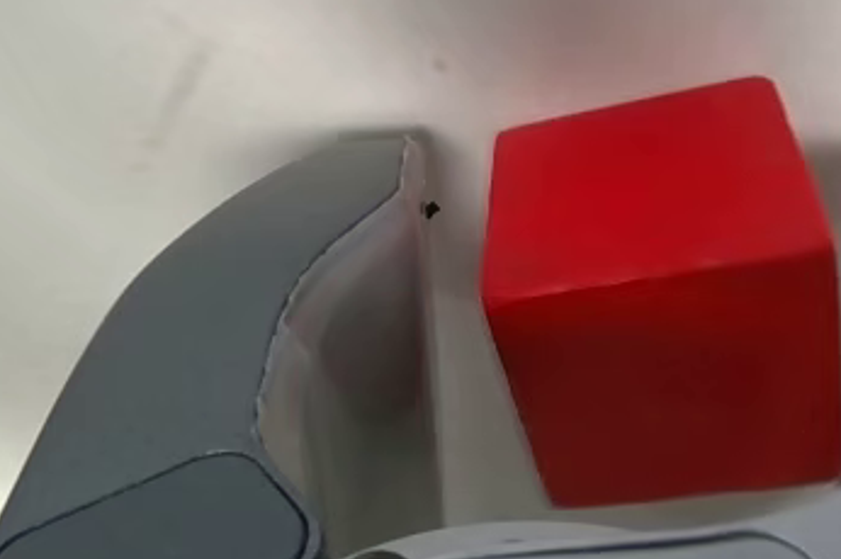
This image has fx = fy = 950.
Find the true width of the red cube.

approx. 3.8 cm

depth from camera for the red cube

approx. 10.5 cm

